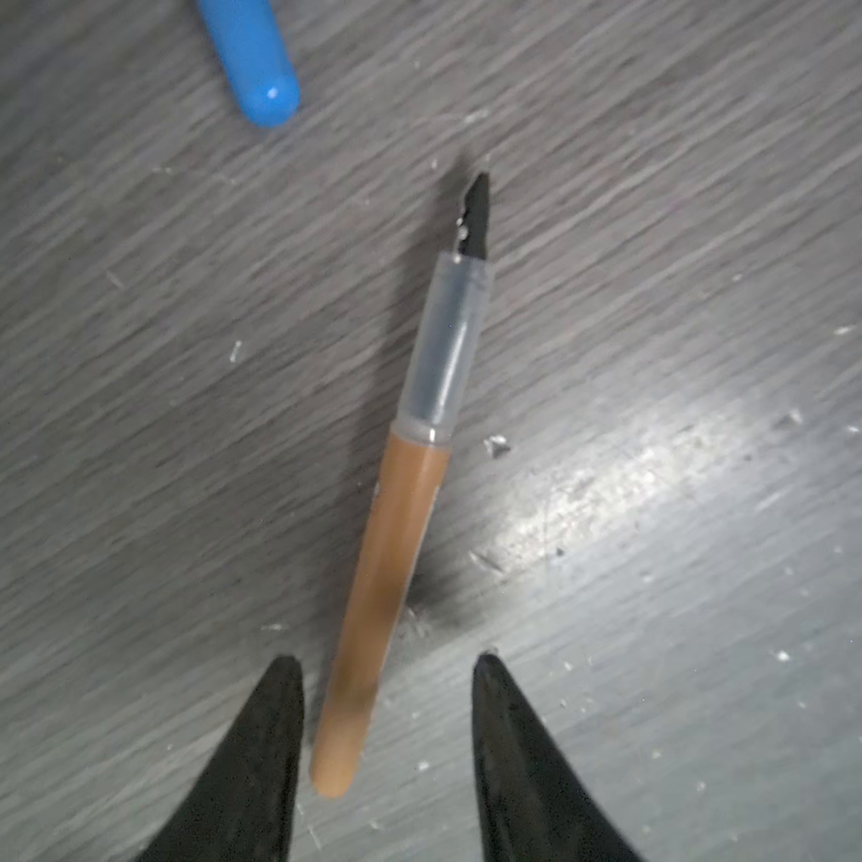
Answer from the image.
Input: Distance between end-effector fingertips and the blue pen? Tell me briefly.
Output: Approximately 104 mm.
